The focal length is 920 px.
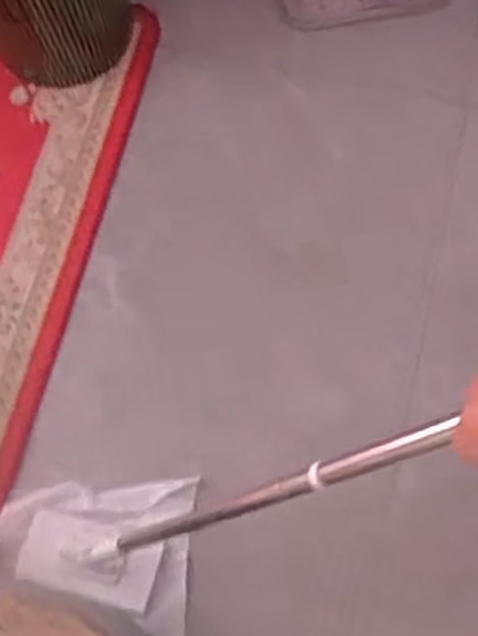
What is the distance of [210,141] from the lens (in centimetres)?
136.3

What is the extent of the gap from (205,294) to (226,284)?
0.030 metres

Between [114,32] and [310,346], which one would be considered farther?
[114,32]

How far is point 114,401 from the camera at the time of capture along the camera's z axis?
3.914 feet

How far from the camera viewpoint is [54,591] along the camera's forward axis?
112.3 centimetres

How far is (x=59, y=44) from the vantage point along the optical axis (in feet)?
4.362

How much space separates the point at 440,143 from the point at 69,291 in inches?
22.60

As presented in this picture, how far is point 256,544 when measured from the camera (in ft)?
3.707

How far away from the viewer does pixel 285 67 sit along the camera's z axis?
1.382 metres

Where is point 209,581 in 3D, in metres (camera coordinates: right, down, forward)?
(-0.032, 0.309, 1.121)

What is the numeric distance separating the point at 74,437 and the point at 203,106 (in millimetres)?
523

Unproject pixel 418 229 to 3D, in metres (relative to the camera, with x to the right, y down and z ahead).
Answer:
(0.242, -0.120, 1.216)

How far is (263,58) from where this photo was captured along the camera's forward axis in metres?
1.388

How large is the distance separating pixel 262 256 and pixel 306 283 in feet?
0.246

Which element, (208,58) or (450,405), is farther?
(208,58)

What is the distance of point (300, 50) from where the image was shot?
138.6 centimetres

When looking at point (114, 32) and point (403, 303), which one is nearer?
point (403, 303)

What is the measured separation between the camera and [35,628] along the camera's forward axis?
0.854 meters

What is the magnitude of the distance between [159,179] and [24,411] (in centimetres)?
38.2

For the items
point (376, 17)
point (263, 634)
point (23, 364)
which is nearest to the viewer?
point (263, 634)

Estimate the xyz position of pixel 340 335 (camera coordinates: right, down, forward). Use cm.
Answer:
(13.4, 2.2, 120.4)

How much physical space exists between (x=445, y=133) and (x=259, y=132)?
0.918 ft

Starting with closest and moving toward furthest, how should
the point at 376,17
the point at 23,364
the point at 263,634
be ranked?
the point at 263,634
the point at 23,364
the point at 376,17
